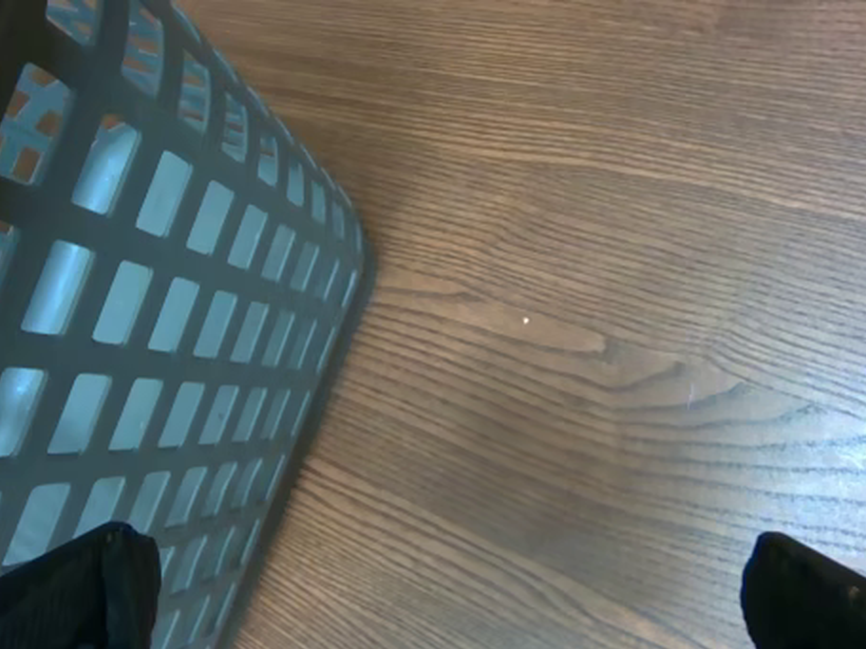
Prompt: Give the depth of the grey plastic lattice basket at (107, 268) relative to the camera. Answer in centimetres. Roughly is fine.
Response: 18 cm.

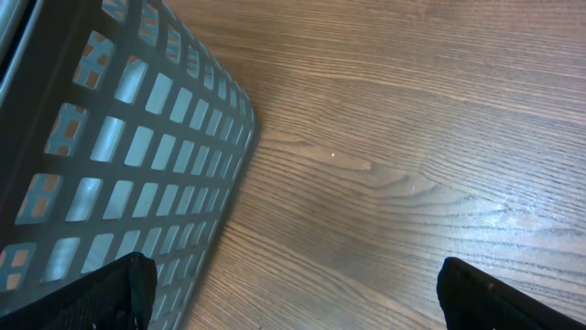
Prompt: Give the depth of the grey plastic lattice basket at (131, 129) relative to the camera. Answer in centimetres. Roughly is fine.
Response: 18 cm.

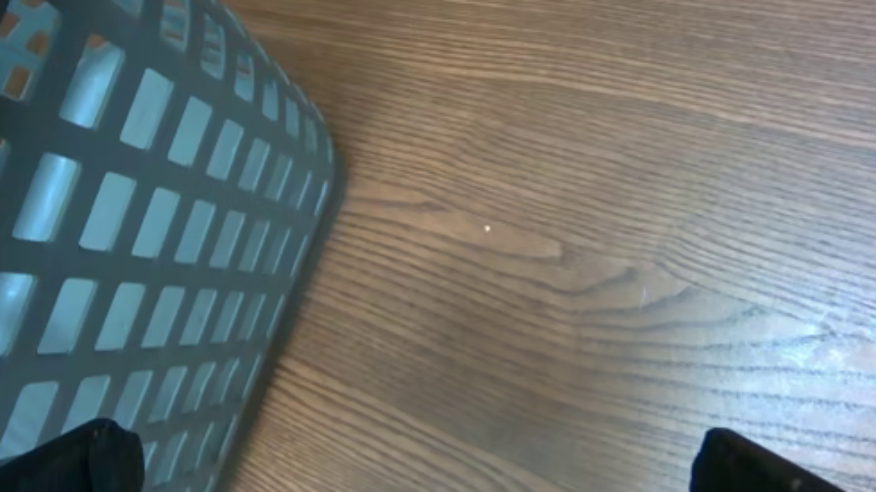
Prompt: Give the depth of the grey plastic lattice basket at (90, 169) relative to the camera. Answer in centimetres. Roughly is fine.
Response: 18 cm.

